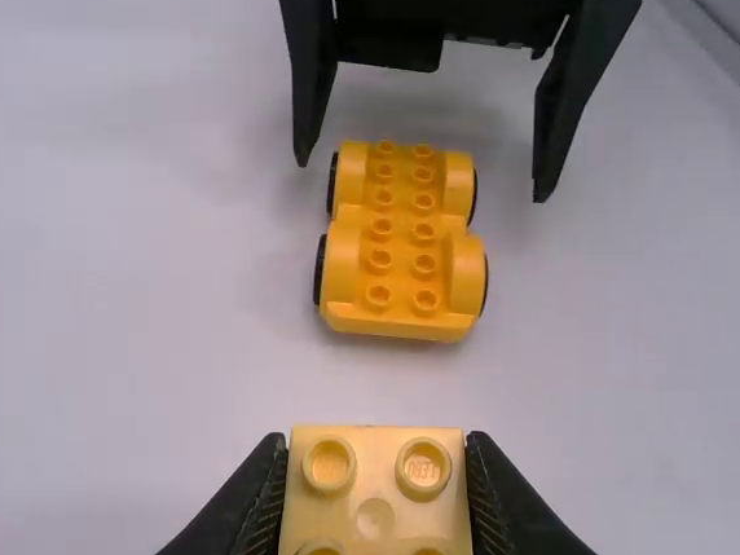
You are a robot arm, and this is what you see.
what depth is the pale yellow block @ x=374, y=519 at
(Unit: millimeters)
85 mm
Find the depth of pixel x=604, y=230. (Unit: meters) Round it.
0.24 m
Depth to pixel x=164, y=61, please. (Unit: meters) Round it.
0.28 m
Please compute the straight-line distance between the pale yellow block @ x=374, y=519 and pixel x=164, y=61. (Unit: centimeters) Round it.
28 cm
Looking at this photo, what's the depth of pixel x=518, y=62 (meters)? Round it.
0.32 m
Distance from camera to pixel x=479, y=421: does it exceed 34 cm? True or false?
false
